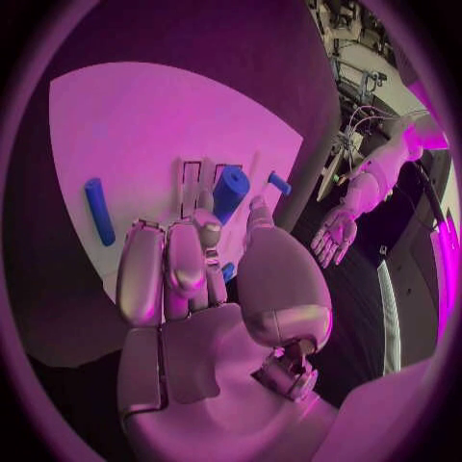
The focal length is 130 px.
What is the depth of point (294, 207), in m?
0.430
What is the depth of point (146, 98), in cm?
6.2
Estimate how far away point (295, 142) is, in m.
0.207
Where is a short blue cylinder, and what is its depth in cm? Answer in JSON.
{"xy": [229, 190], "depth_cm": 12.2}
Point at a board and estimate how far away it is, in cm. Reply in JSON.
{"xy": [135, 115], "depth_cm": 6.3}
